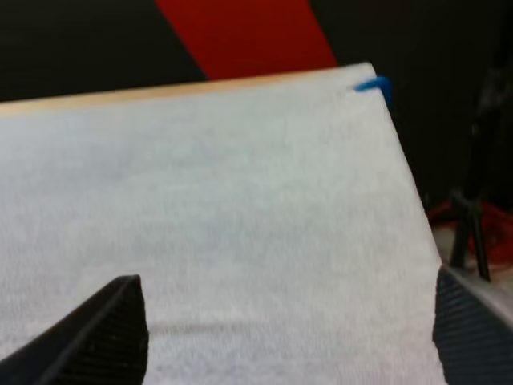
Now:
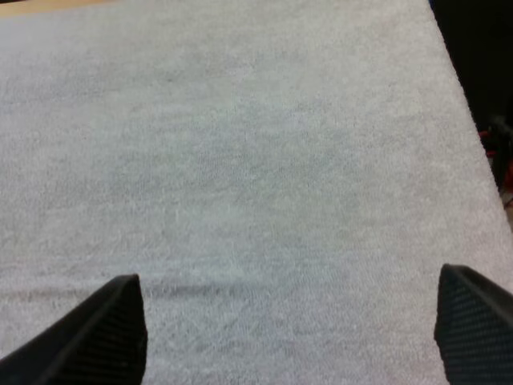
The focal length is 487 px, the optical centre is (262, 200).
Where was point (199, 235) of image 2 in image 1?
[206, 286]
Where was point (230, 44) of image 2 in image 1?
[228, 137]
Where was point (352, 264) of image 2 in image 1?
[326, 305]
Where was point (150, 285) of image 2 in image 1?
[168, 324]
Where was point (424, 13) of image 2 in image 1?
[382, 114]
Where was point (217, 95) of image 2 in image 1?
[218, 177]
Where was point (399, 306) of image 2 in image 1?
[362, 336]
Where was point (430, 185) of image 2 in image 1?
[386, 245]
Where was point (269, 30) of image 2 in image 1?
[259, 127]
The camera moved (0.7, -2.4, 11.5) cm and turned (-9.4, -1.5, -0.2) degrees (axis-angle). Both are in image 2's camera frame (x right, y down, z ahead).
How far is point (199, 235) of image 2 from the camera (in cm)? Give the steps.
Same point in image 1: (206, 286)
Lens distortion: small
With the camera's turn undone = (206, 286) rotated by (9.4, 1.5, 0.2) degrees = (220, 205)
Shift in y = 205 − 235 = -30 px
Pixels from centre = 205 − 200 = 5 px
Depth = (focal length × move down − pixels from centre × move ahead) ÷ shift = (487 × (-2.4) − 5 × 11.5) ÷ (-30) = (-1168.8 − 57.5) ÷ (-30) = -1226.3 ÷ (-30) = 40.9 cm
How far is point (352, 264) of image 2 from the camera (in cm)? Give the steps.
Same point in image 1: (326, 305)
Lens distortion: small
With the camera's turn undone = (326, 305) rotated by (9.4, 1.5, 0.2) degrees = (337, 224)
Shift in y = 224 − 264 = -40 px
Pixels from centre = 224 − 200 = 24 px
Depth = (focal length × move down − pixels from centre × move ahead) ÷ shift = (487 × (-2.4) − 24 × 11.5) ÷ (-40) = (-1168.8 − 276) ÷ (-40) = -1444.8 ÷ (-40) = 36.1 cm
